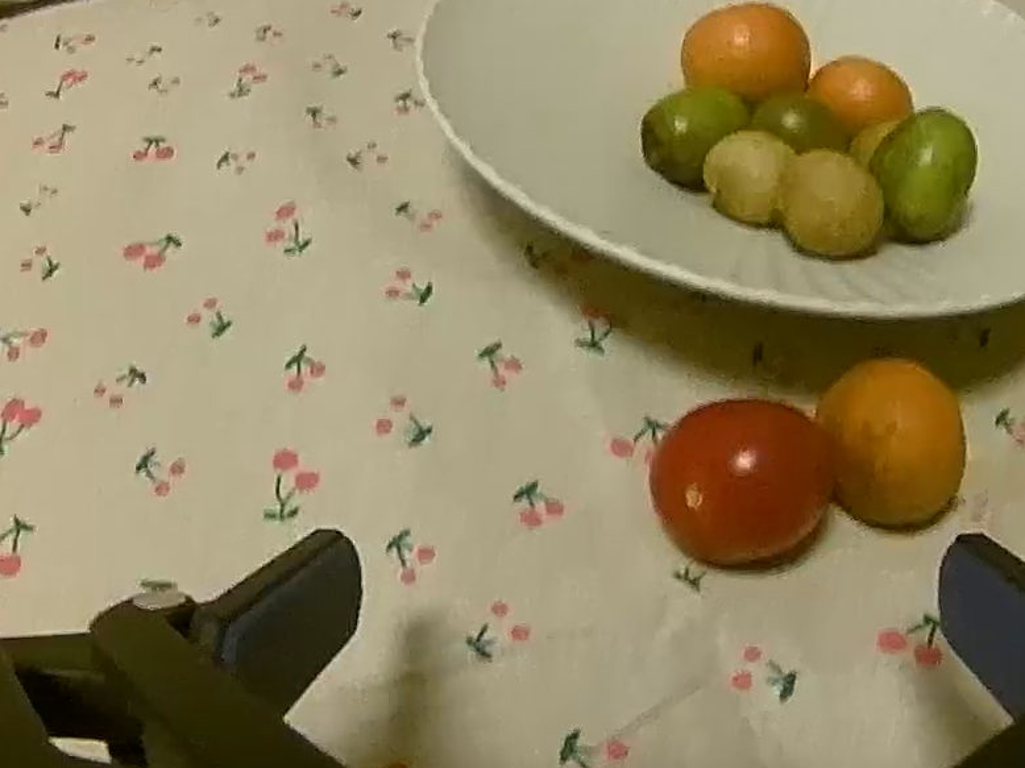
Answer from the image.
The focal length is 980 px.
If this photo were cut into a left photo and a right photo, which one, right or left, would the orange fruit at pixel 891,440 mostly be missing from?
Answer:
Left
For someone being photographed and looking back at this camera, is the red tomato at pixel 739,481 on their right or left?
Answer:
Left
